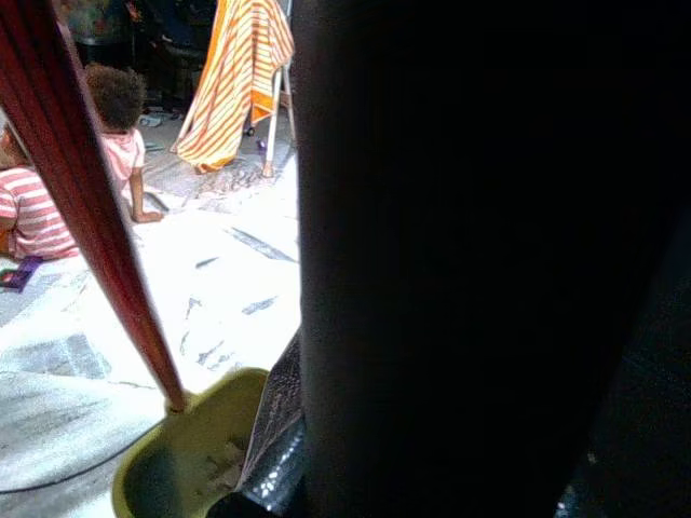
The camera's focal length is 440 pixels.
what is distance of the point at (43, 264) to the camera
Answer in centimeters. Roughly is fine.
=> 124 cm
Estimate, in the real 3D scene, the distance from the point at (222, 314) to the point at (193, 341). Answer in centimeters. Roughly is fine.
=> 13 cm
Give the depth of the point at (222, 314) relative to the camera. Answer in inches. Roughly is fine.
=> 48 in
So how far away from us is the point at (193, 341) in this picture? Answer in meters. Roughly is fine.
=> 1.11 m
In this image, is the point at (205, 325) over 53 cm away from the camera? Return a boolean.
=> True
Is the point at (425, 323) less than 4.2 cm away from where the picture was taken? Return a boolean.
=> False
